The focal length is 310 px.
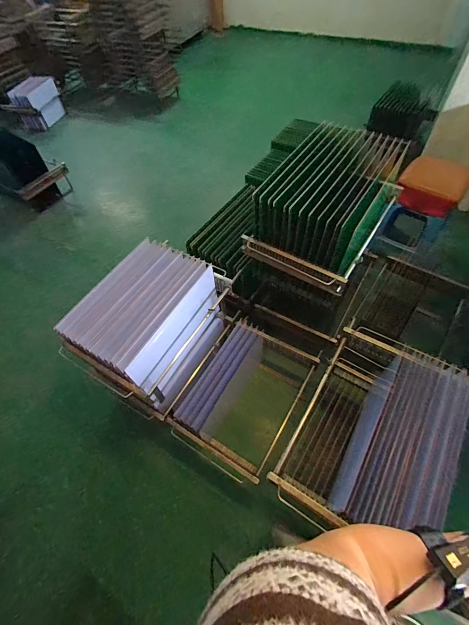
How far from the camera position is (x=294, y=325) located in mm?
1531

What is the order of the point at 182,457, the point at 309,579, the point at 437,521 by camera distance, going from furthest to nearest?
the point at 182,457
the point at 437,521
the point at 309,579

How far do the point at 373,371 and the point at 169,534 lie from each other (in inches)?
42.45

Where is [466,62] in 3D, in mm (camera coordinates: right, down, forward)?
(1229, -1324, 1621)

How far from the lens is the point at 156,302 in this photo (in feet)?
3.593

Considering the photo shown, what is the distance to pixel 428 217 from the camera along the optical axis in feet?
6.344

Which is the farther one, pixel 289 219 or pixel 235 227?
pixel 235 227

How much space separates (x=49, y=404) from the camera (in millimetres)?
1533

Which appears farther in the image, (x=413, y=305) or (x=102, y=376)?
(x=413, y=305)

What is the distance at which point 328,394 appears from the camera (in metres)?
1.178

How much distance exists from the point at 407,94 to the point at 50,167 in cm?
267.7

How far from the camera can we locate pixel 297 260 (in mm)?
1116

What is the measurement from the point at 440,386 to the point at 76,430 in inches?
58.07

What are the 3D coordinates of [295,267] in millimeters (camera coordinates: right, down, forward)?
(225, -168, 1134)

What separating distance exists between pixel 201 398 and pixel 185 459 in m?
0.333

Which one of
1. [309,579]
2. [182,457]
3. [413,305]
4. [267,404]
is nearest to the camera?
[309,579]

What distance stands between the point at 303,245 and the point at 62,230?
1.977 metres

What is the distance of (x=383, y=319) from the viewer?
1.777 m

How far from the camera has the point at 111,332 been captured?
3.406ft

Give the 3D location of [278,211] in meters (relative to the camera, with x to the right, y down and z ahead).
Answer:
(0.151, -0.342, 1.038)

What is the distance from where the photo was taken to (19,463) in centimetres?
131.3

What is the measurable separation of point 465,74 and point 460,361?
1.546m

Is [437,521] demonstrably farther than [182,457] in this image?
No
